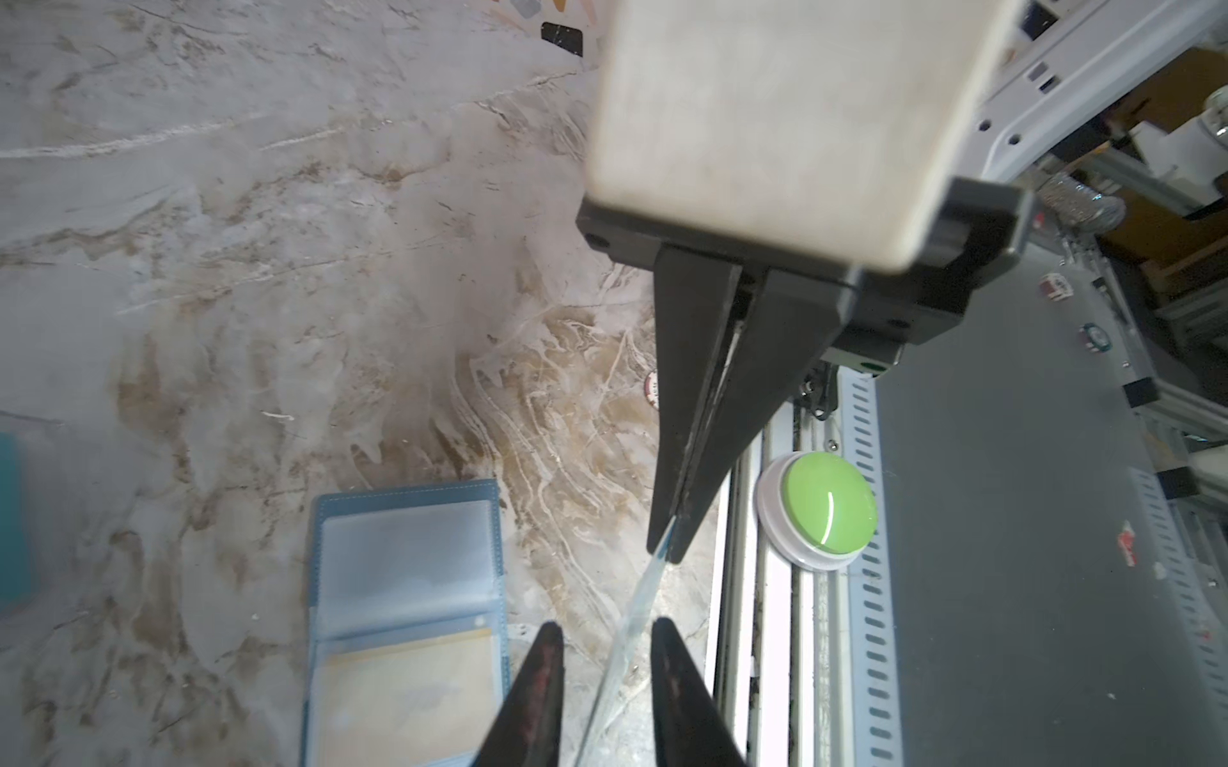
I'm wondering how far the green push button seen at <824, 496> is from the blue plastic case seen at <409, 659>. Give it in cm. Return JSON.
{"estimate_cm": 29.0}
